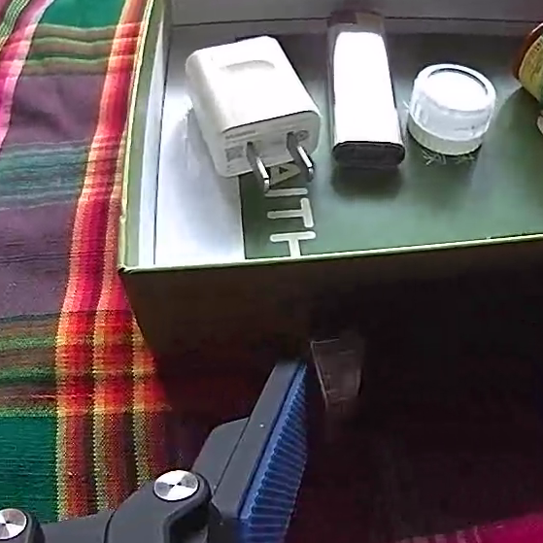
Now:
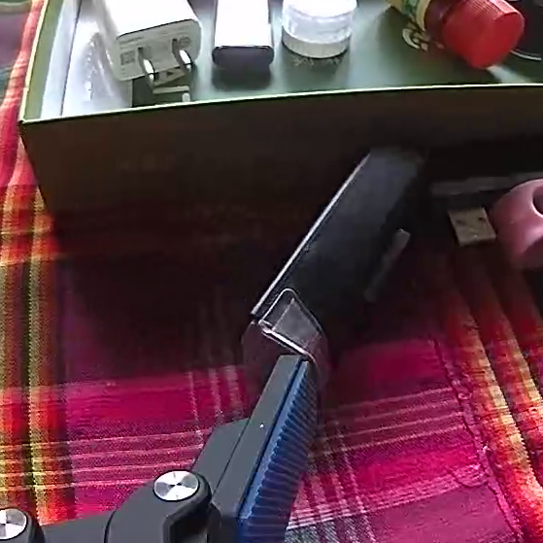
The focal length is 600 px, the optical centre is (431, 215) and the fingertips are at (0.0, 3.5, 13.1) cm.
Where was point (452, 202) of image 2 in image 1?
out of view
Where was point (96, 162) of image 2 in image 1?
[212, 309]
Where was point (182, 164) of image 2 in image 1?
[310, 308]
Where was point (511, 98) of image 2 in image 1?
out of view
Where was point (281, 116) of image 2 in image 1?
[428, 260]
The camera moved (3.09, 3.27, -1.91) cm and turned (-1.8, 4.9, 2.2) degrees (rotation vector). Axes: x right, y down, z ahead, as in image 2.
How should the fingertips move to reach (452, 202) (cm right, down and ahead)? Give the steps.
Same point in image 1: out of view, so can't triangulate
Depth by eye ≈ 17.1 cm
Right of the camera = (x − centre x) × depth / focal length = (452 − 431) × 17.1 / 600 = 0.6 cm
Down from the camera = (y − centre y) × depth / focal length = (202 − 215) × 17.1 / 600 = -0.4 cm
Offset = (right, down, depth) − fingertips = (0.6, -0.4, 17.1) − (0.0, 3.5, 13.1) = (0.6, -3.9, 4.0) cm
Between the fingers? no
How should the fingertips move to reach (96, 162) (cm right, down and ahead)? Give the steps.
Same point in image 1: (212, 309)
Lens distortion: too large to triangulate
Depth by eye ≈ 13.9 cm
Right of the camera ≈ -8.7 cm
Down from the camera ≈ -1.4 cm
Offset = (right, down, depth) − fingertips = (-8.7, -1.4, 13.9) − (0.0, 3.5, 13.1) = (-8.7, -4.9, 0.8) cm
Between the fingers? no
